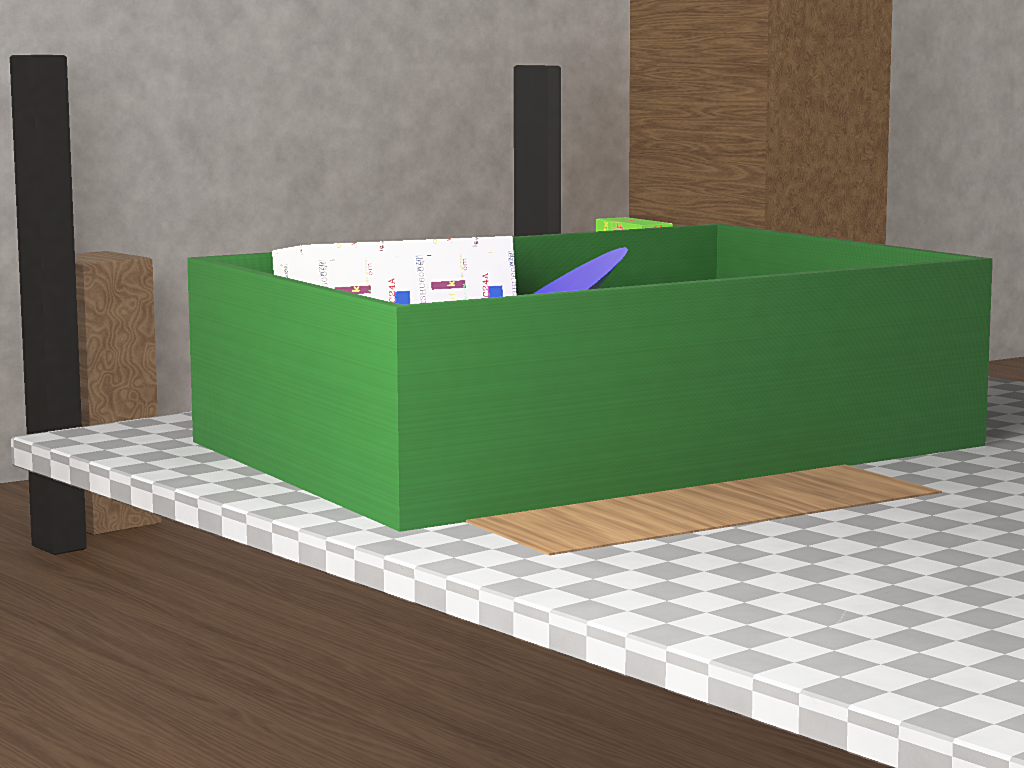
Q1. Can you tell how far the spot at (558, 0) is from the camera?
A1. 5.22 m

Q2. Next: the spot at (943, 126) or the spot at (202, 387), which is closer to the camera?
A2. the spot at (202, 387)

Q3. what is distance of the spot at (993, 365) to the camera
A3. 6.17 m

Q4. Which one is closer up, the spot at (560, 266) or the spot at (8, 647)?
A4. the spot at (560, 266)

